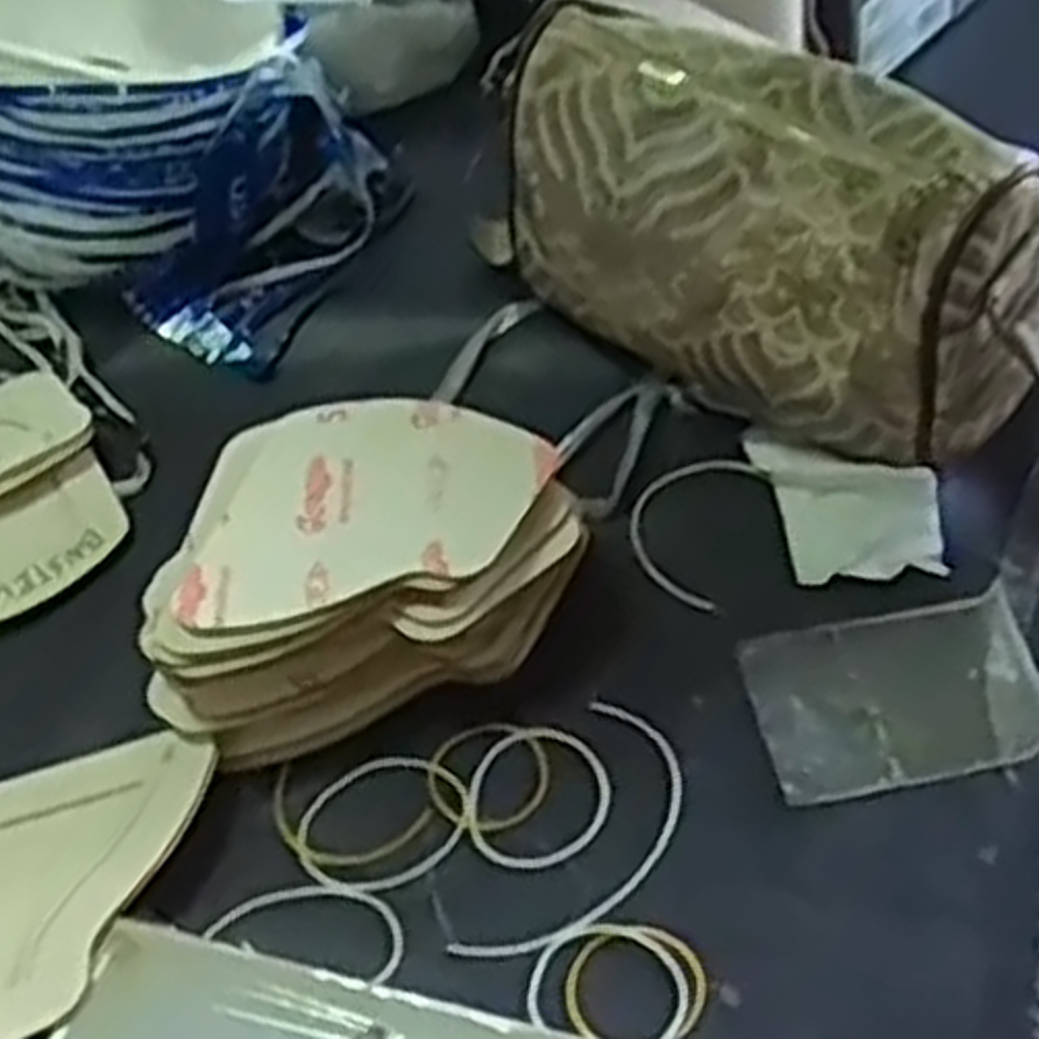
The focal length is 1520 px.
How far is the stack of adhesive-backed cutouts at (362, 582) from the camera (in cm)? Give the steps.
Edges: (149, 582), (568, 582)
True size ≈ 16.2 cm
Size in the image = 568 − 149 = 419 px
Depth = focal length × true size ÷ size in the image = 1520 × 16.2 ÷ 419 = 58.8 cm
